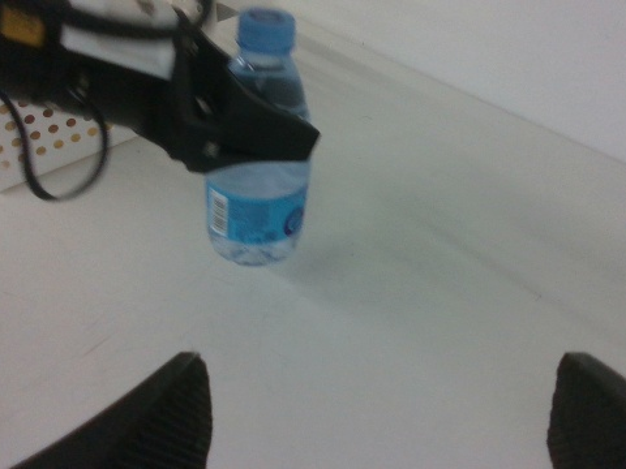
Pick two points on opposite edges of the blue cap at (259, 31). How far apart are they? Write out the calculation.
Actual span: about 2.9 cm
Edge pixels: (238, 31), (294, 31)
Span in pixels = 294 - 238 = 56 px
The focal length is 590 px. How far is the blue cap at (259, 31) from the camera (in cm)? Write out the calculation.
Distance from the camera = focal length * actual span / span in pixels = 590 * 2.9 / 56 = 30.6 cm
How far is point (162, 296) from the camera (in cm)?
43.7
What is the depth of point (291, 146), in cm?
32.5
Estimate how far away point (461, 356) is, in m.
0.408
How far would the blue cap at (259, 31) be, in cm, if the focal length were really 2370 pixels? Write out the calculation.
Distance from the camera = focal length * actual span / span in pixels = 2370 * 2.9 / 56 = 122.7 cm
